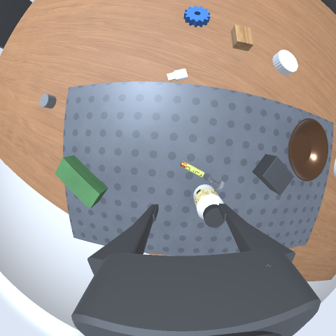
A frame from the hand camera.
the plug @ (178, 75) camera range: 24.7 centimeters
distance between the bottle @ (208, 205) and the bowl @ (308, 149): 27.3 centimeters
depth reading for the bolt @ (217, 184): 27.2 centimeters
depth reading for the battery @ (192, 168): 27.3 centimeters
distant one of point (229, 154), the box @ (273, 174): Point (229, 154)
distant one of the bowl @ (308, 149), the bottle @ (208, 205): The bowl
